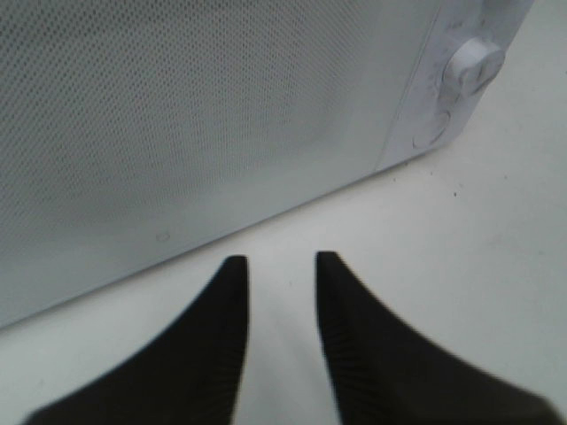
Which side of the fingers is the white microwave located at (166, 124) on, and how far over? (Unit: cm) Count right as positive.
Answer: -5.2
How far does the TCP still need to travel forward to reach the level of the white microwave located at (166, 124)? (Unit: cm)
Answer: 9.8
